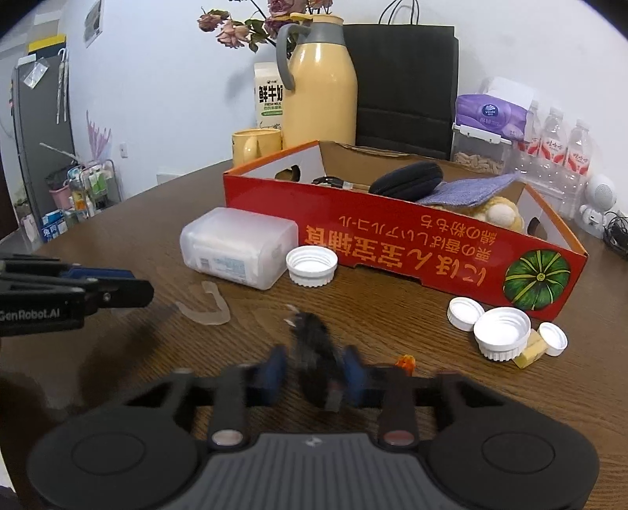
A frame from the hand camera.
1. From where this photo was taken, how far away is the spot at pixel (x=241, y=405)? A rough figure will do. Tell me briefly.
0.07 meters from the camera.
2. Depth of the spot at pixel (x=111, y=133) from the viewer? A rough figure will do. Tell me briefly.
1.25 meters or so.
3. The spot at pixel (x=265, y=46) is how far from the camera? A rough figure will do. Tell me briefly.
It's 0.63 meters away.
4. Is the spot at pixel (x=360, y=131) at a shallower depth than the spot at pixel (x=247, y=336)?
No.
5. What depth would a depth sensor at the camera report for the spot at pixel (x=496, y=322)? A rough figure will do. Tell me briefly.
Roughly 0.17 meters.
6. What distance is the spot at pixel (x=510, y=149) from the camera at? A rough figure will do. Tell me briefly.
It's about 0.39 meters away.
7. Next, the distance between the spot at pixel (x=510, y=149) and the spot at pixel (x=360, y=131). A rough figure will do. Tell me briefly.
Around 0.31 meters, point to point.
